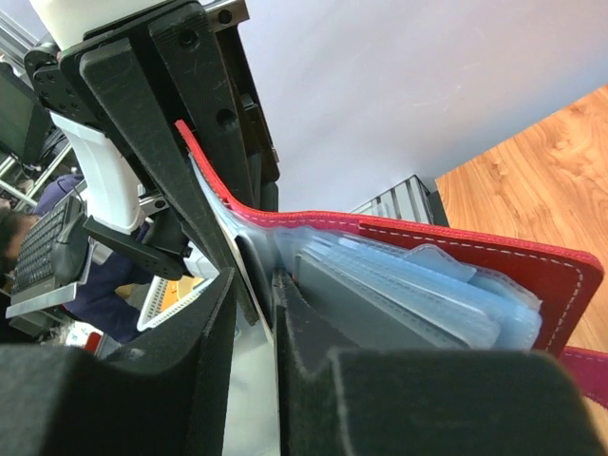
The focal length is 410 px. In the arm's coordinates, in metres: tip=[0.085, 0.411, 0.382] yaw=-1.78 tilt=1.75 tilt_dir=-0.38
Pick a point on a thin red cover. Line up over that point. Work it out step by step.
Thin red cover: pixel (556, 271)
Going straight down, the gripper lands: below the picture
Error right in the picture ≈ 0.082 m
Error up in the picture ≈ -0.017 m (measured parallel to the ground, though from here the point appears above the landing spot)
Picture right, in the arm's axes = (cos(yaw), sin(yaw)) = (cos(-1.78), sin(-1.78)) = (-0.208, -0.978)
Picture up, in the arm's axes = (-sin(yaw), cos(yaw)) = (0.978, -0.208)
Move = error right × picture right + error up × picture up = 0.082 × (-0.208, -0.978) + (-0.017) × (0.978, -0.208) = (-0.034, -0.077) m
Target = tip + move = (0.085, 0.411) + (-0.034, -0.077) = (0.051, 0.334) m
Length of the move = √((-0.034)² + (-0.077)²) = 0.084 m
Lined up before moving (within 0.02 m)? 0.084 ≥ 0.02, so no
